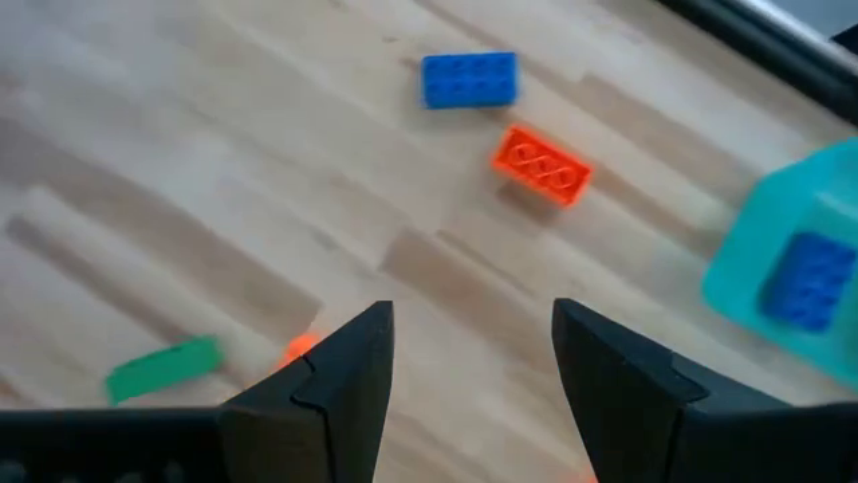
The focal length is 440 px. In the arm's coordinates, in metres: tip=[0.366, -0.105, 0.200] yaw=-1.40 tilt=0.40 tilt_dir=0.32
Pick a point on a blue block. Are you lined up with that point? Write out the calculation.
Blue block: at (468, 78)
Going straight down, the gripper lands at: (469, 277)
Error right in the picture ≈ -0.001 m
Error up in the picture ≈ 0.140 m
Picture right, in the arm's axes = (cos(yaw), sin(yaw)) = (cos(-1.40), sin(-1.40)) = (0.170, -0.985)
Picture up, in the arm's axes = (-sin(yaw), cos(yaw)) = (0.985, 0.170)
Move = error right × picture right + error up × picture up = -0.001 × (0.170, -0.985) + 0.140 × (0.985, 0.170) = (0.138, 0.025) m
New position = tip + move = (0.366, -0.105) + (0.138, 0.025) = (0.504, -0.080) m
Distance to move = √(0.138² + 0.025²) = 0.140 m
Lined up (within 0.02 m)? 0.140 ≥ 0.02, so no
